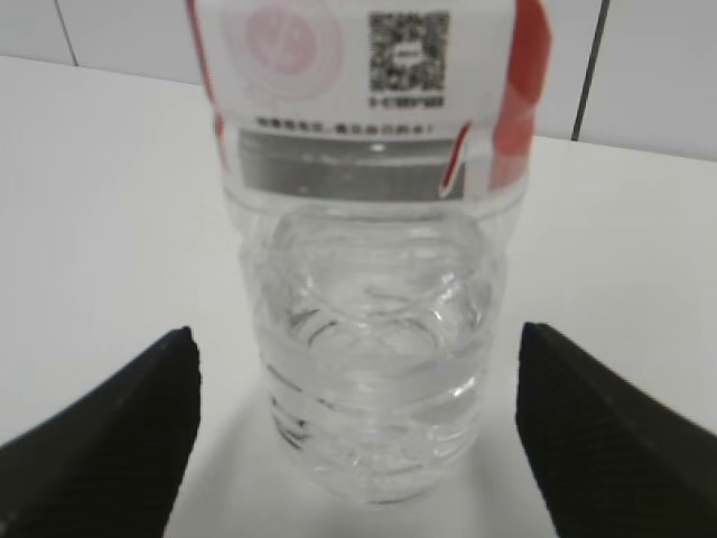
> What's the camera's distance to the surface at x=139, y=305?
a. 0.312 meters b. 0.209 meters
b
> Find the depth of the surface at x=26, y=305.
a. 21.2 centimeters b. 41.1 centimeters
a
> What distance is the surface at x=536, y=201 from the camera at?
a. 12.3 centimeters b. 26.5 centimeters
b
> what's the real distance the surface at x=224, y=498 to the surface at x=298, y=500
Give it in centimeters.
2.0 centimeters
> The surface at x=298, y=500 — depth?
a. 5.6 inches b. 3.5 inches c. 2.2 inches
a
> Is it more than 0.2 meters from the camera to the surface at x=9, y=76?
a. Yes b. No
a
